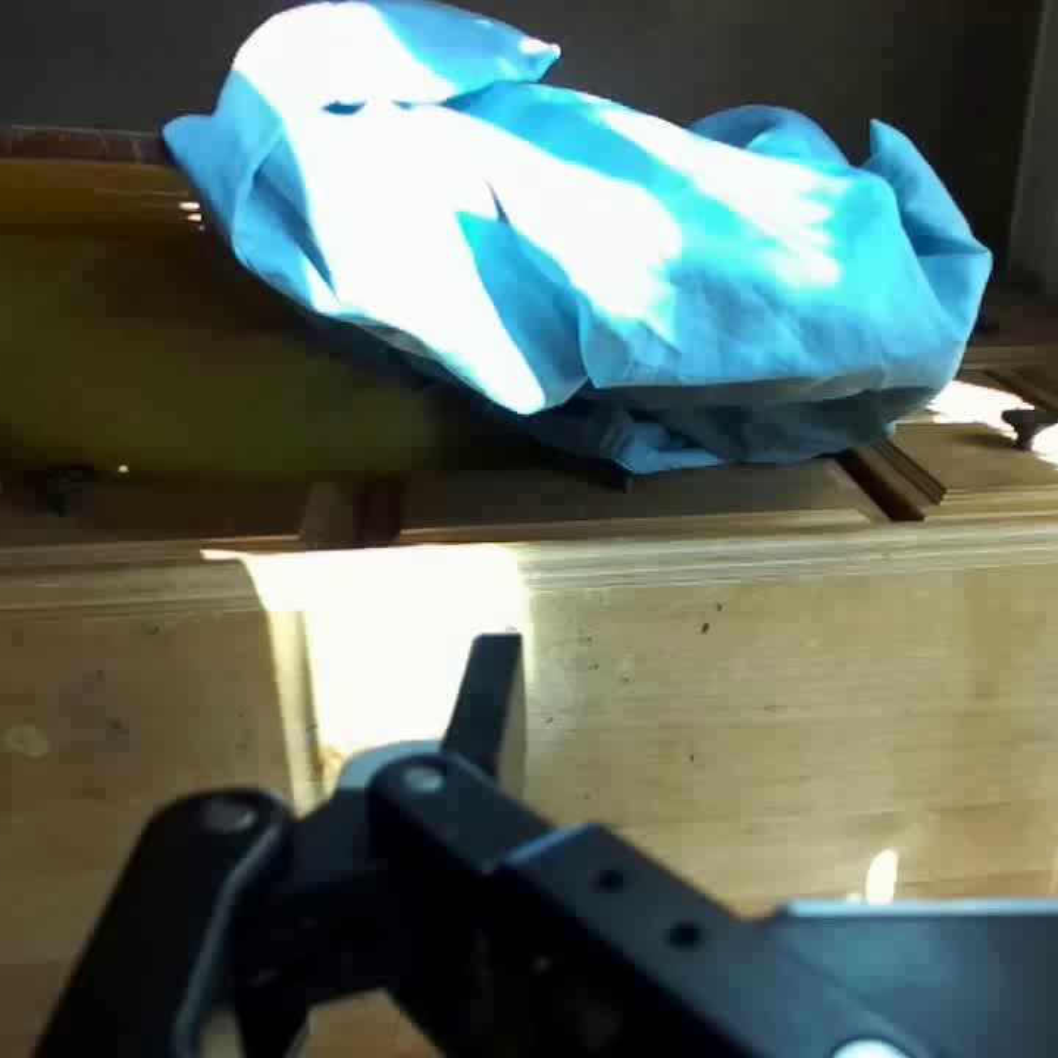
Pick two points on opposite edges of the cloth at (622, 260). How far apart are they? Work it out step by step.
Actual size ≈ 27.7 cm
Opposite edges: (166, 137), (960, 352)
Apparent size = √((960 − 166)² + (352 − 137)²) = 823 px
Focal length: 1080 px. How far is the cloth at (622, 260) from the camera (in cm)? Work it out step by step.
Distance from the camera = focal length × actual size ÷ apparent size = 1080 × 27.7 ÷ 823 = 36.3 cm
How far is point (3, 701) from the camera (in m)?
0.445
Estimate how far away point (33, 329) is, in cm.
64.2
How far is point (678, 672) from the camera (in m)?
0.491
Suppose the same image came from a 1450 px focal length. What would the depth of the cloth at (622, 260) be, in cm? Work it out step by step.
Distance from the camera = focal length × actual size ÷ apparent size = 1450 × 27.7 ÷ 823 = 48.8 cm
